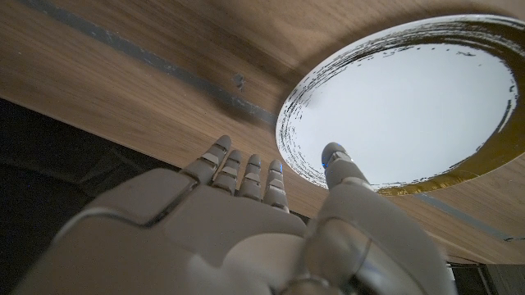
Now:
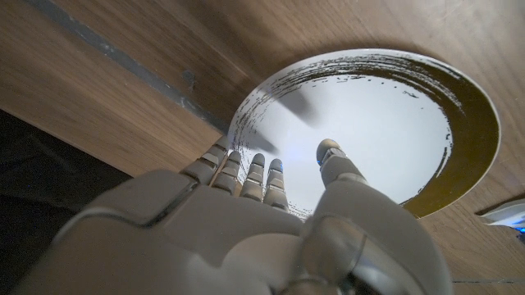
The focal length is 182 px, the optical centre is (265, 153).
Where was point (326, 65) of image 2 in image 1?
[372, 44]
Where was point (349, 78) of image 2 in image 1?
[397, 50]
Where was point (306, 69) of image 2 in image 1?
[352, 51]
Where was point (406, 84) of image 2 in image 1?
[461, 45]
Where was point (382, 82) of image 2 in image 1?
[433, 48]
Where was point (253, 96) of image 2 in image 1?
[300, 86]
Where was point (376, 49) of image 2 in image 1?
[427, 19]
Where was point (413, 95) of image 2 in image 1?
[469, 54]
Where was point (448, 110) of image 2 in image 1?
[511, 61]
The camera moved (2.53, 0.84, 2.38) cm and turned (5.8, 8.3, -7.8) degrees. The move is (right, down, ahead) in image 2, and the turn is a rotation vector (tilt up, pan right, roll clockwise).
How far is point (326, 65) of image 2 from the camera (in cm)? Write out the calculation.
In image 1: (372, 44)
Lens distortion: small, but non-square pixels can throw off triangulation
Depth ≈ 14.6 cm
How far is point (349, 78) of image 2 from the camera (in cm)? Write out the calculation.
In image 1: (397, 50)
Lens distortion: small, but non-square pixels can throw off triangulation
Depth ≈ 15.0 cm
